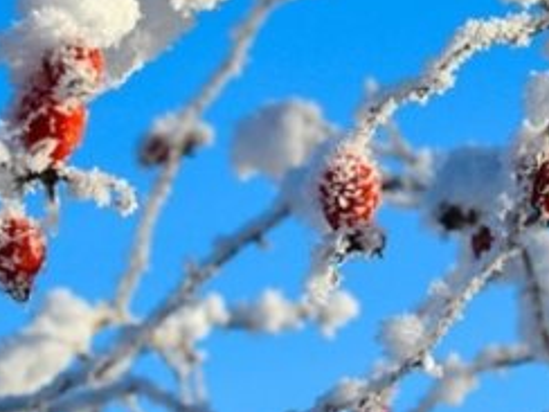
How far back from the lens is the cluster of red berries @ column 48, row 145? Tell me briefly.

Its depth is about 24.3 cm.

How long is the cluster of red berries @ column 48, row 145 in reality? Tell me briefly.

About 5.2 cm.

